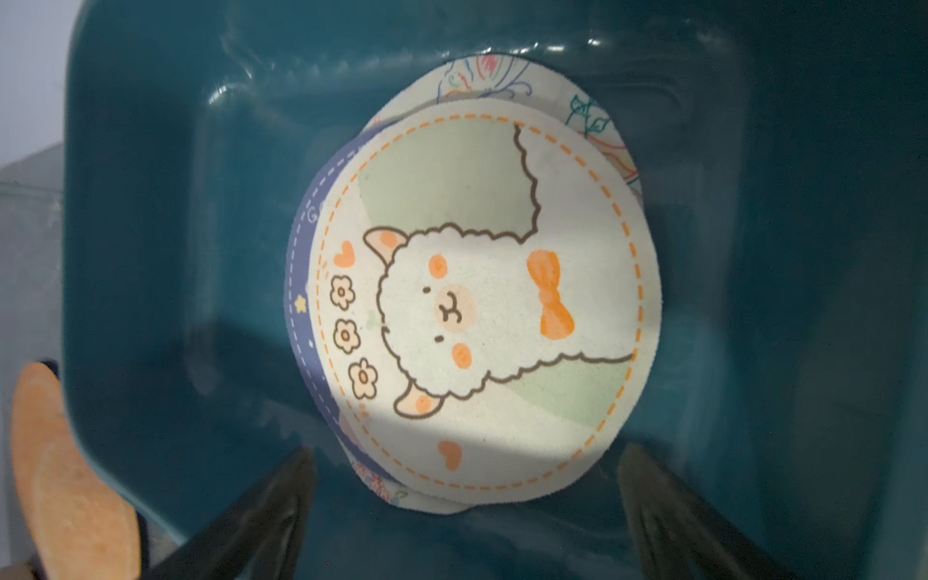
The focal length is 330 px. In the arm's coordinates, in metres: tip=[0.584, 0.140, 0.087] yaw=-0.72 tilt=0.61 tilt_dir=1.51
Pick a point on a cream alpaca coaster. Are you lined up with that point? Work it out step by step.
Cream alpaca coaster: at (482, 300)
Where the gripper would land, going straight down: (510, 411)
Gap right in the image ≈ -0.013 m
Gap up in the image ≈ 0.046 m
Image right, in the arm's axes = (cos(yaw), sin(yaw)) = (cos(-0.72), sin(-0.72)) = (0.752, -0.659)
Image up, in the arm's axes = (-sin(yaw), cos(yaw)) = (0.659, 0.752)
Move = gap right · image right + gap up · image up = -0.013 · (0.752, -0.659) + 0.046 · (0.659, 0.752) = (0.021, 0.043) m
New position = tip + move = (0.584, 0.140) + (0.021, 0.043) = (0.605, 0.183) m
Distance to move = √(0.021² + 0.043²) = 0.048 m
Lined up (within 0.02 m)? 0.048 ≥ 0.02, so no
